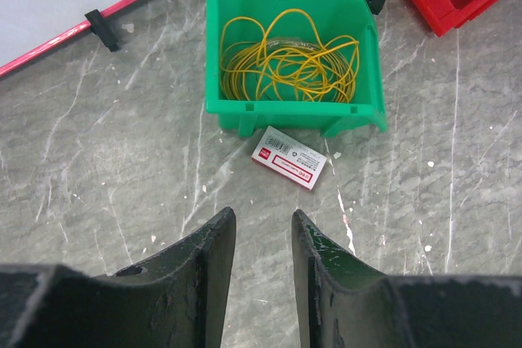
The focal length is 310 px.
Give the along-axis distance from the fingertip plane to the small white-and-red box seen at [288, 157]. ~5.2 in
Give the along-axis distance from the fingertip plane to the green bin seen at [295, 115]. ~5.5 in
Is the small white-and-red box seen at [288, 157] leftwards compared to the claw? No
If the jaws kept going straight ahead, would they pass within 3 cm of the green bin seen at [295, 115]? No
